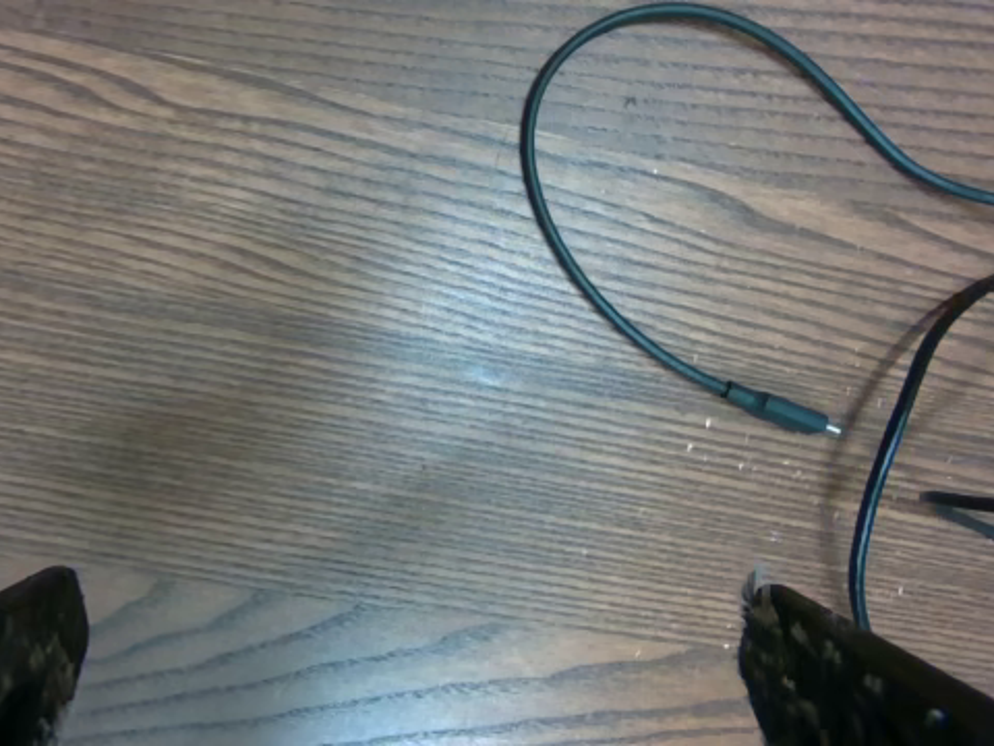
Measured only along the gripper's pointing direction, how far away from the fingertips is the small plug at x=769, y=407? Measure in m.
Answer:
approx. 0.129 metres
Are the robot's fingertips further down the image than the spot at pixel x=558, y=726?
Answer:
no
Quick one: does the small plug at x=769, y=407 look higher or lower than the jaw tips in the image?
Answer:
higher
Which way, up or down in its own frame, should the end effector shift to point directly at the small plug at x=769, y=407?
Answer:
down
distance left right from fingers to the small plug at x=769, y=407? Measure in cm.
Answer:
11.7 centimetres right
